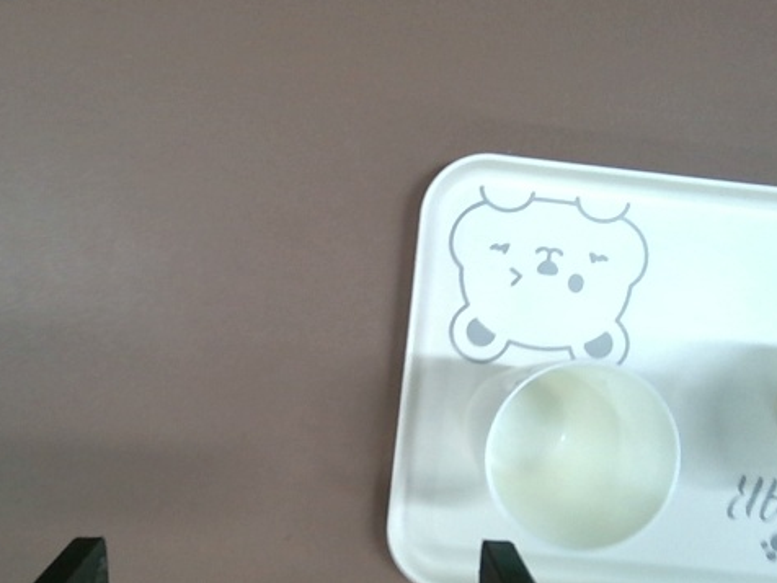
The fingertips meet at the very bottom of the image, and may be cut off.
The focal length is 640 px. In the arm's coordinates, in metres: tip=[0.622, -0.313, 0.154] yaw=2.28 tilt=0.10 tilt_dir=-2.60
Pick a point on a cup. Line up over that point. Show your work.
Cup: at (577, 438)
Spot straight below the gripper: (309, 459)
Gap right in the image ≈ 0.138 m
Gap up in the image ≈ 0.008 m
Image right, in the arm's axes = (cos(yaw), sin(yaw)) = (cos(2.28), sin(2.28)) = (-0.651, 0.759)
Image up, in the arm's axes = (-sin(yaw), cos(yaw)) = (-0.759, -0.651)
Move = gap right × image right + gap up × image up = 0.138 × (-0.651, 0.759) + 0.008 × (-0.759, -0.651) = (-0.096, 0.100) m
Goal = tip + move = (0.622, -0.313) + (-0.096, 0.100) = (0.526, -0.213) m
Distance to move = √((-0.096)² + 0.100²) = 0.139 m
Lined up already (within 0.02 m)? 0.139 ≥ 0.02, so no
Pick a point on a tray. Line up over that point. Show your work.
Tray: at (710, 286)
Spot straight below the gripper: (309, 459)
Gap right in the image ≈ 0.210 m
Gap up in the image ≈ 0.086 m
Image right, in the arm's axes = (cos(yaw), sin(yaw)) = (cos(2.28), sin(2.28)) = (-0.651, 0.759)
Image up, in the arm's axes = (-sin(yaw), cos(yaw)) = (-0.759, -0.651)
Move = gap right × image right + gap up × image up = 0.210 × (-0.651, 0.759) + 0.086 × (-0.759, -0.651) = (-0.202, 0.103) m
Goal = tip + move = (0.622, -0.313) + (-0.202, 0.103) = (0.420, -0.210) m
Distance to move = √((-0.202)² + 0.103²) = 0.227 m
Lined up already (within 0.02 m)? 0.227 ≥ 0.02, so no
